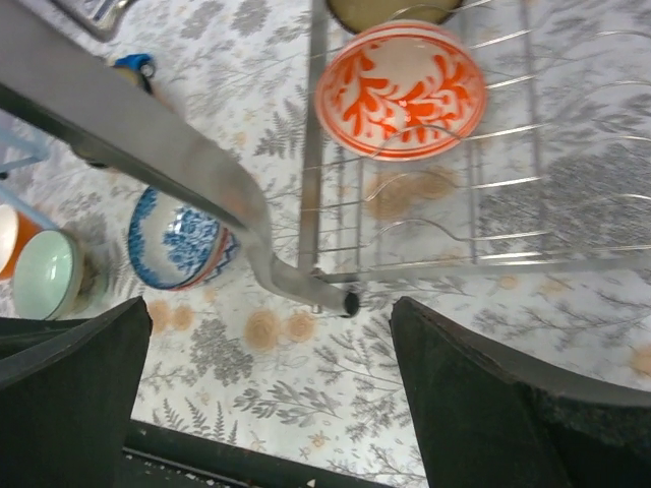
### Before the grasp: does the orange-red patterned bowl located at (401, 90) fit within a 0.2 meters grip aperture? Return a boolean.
true

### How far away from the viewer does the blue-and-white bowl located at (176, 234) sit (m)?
0.473 meters, roughly.

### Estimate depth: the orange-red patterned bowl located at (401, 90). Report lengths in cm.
It's 34.4 centimeters away.

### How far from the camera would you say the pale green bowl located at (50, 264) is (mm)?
Approximately 546 millimeters.

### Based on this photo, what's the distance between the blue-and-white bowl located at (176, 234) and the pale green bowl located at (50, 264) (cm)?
I'd say 19.2 centimeters.

